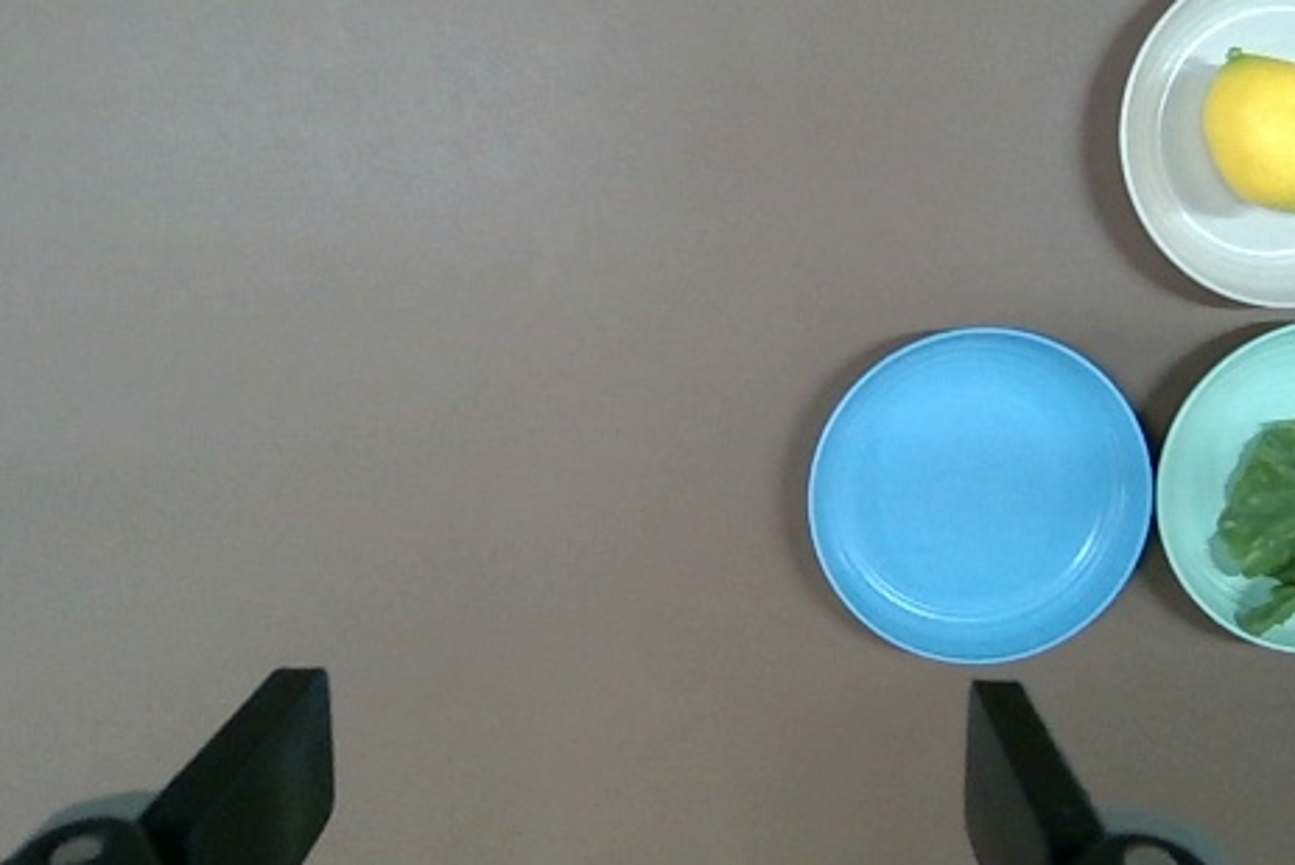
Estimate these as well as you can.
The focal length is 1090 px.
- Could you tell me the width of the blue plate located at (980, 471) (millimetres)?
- 199 millimetres
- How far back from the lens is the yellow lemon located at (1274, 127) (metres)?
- 0.562 metres
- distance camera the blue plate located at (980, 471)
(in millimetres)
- 637 millimetres
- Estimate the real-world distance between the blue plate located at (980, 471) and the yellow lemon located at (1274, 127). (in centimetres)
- 24.5 centimetres
